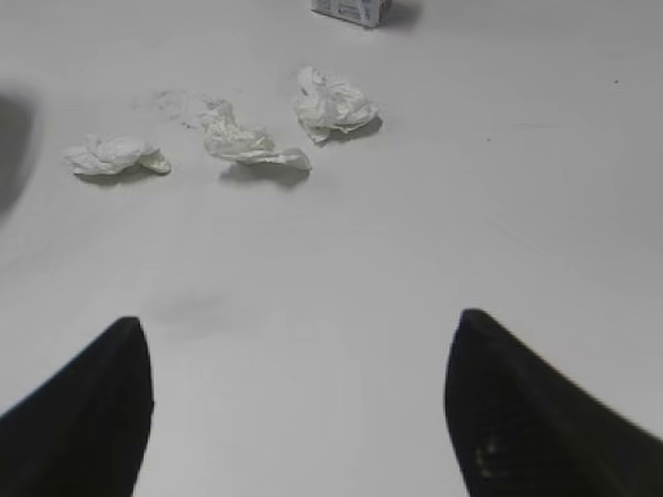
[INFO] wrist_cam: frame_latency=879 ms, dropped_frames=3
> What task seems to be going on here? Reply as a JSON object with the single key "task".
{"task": "picking up crumpled tissues from a table"}
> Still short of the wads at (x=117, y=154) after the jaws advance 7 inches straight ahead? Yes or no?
yes
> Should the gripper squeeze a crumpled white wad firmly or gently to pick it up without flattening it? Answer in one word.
Gently
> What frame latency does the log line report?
879 ms
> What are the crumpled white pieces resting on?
A plain, pale flat surface
